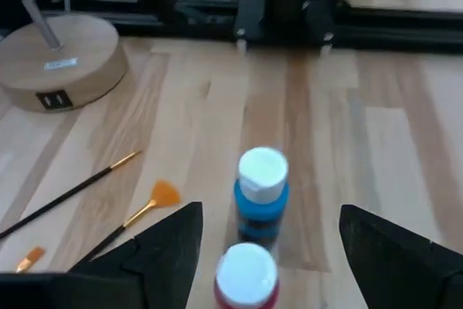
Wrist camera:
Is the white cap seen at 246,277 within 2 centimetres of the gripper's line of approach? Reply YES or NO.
NO
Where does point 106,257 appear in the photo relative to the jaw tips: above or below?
below
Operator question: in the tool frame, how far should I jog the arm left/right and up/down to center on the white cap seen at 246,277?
left 1.0 centimetres; down 3.5 centimetres
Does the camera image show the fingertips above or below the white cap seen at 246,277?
above
